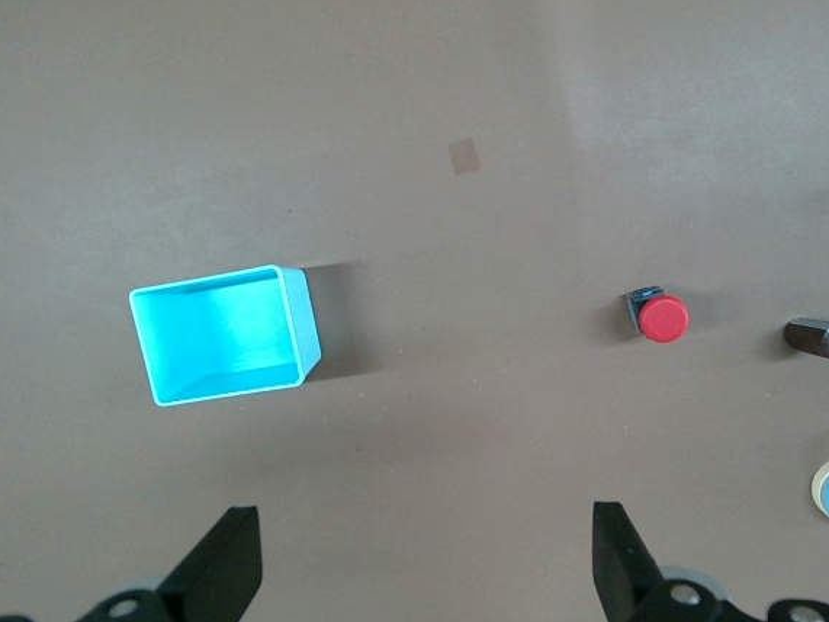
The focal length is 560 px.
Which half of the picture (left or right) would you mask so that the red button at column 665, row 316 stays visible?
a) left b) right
a) left
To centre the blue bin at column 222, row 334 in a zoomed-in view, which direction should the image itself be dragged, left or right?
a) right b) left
a) right
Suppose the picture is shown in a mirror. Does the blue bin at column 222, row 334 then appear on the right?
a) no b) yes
b) yes
